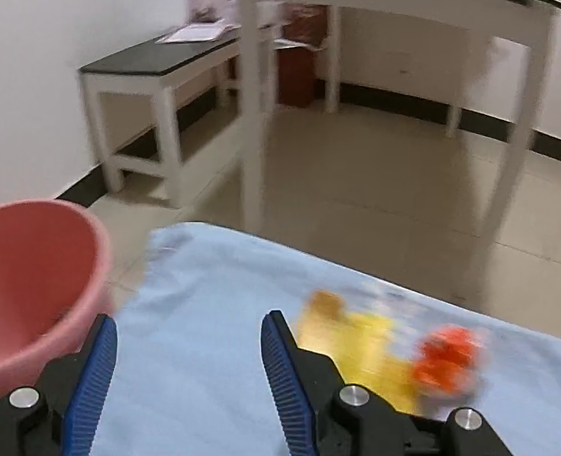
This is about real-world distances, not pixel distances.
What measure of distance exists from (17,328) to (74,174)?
82.9cm

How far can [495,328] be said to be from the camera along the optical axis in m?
0.281

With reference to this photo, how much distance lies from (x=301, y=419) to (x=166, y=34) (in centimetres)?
152.5

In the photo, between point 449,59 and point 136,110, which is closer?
point 136,110

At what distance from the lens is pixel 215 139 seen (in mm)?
1595

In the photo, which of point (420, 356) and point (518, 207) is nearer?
point (420, 356)

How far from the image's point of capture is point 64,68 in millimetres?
940

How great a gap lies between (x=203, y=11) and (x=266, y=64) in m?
0.370

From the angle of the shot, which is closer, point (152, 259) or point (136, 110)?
point (152, 259)

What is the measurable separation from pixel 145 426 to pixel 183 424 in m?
0.025

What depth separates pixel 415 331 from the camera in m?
0.290

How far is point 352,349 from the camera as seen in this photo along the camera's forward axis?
23.9 centimetres

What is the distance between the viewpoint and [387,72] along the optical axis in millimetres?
1791

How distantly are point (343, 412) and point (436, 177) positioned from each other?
4.958 feet

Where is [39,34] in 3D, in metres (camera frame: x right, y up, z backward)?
(-0.611, 0.525, -0.811)

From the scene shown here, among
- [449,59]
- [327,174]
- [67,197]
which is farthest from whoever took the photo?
[449,59]

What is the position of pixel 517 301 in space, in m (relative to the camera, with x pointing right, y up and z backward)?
(0.693, -0.202, -0.977)

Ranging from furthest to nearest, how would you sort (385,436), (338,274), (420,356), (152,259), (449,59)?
1. (449,59)
2. (152,259)
3. (338,274)
4. (420,356)
5. (385,436)

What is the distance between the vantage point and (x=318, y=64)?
1815 millimetres

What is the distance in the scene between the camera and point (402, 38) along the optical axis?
5.457ft

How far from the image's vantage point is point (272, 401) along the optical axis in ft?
0.815

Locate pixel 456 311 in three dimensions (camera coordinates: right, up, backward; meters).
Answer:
(0.145, -0.065, -0.293)

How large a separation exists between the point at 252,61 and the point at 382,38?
1200 millimetres
